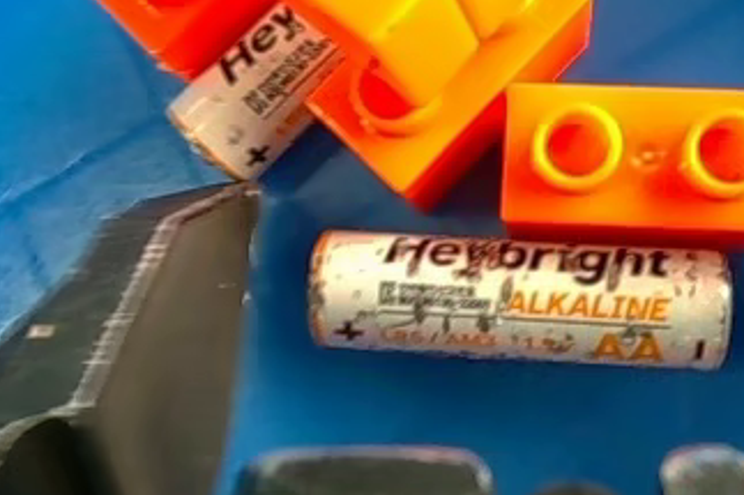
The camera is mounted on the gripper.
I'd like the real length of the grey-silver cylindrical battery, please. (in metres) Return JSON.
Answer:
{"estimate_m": 0.048}
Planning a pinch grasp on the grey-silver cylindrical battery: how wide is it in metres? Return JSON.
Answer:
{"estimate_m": 0.013}
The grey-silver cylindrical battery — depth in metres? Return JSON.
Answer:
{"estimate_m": 0.101}
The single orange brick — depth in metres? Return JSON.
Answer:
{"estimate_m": 0.097}
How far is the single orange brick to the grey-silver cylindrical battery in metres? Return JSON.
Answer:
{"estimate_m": 0.021}
